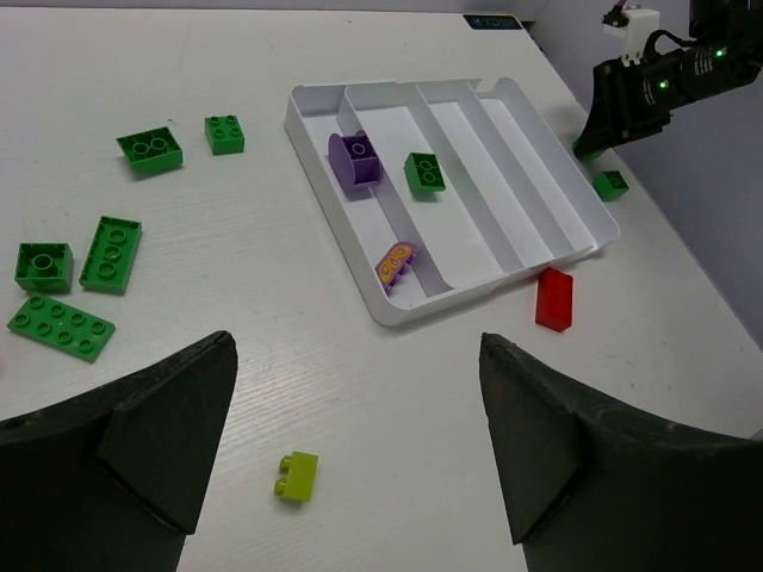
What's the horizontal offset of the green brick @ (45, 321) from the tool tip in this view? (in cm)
That's 23.7 cm to the left.
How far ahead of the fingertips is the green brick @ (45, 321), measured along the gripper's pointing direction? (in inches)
Around 4.6 in to go.
